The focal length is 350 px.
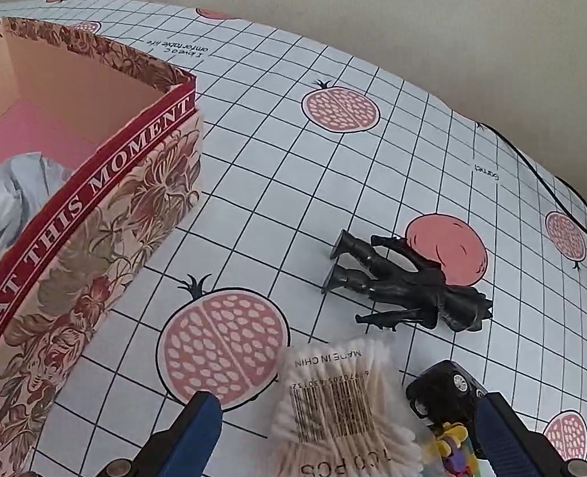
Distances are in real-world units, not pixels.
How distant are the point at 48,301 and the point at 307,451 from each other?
12.2 cm

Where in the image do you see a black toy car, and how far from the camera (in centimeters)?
[442,394], 15.4 centimeters

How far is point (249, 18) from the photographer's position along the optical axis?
0.390 m

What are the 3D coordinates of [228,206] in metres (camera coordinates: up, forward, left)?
(0.021, 0.218, 0.041)

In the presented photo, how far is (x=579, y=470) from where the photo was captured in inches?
1.83

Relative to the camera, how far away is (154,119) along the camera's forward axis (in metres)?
0.128

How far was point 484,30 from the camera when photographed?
0.990 feet

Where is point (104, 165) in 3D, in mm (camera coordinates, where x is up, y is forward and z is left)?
(29, 114, 69)

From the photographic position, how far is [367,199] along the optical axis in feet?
0.801

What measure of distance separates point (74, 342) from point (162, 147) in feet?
0.324

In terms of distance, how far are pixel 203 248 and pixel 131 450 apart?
11.7 cm

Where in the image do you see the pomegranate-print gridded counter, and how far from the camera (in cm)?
(290, 164), 24.6 cm

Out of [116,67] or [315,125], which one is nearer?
[116,67]

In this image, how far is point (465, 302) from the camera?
18.6 centimetres

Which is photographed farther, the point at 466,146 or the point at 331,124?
the point at 466,146

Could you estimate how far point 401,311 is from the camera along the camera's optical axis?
18.5 cm

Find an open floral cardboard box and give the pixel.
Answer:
(60,262)

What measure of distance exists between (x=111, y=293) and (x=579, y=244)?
0.423 meters

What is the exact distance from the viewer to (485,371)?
0.195m

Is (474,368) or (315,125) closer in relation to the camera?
(474,368)
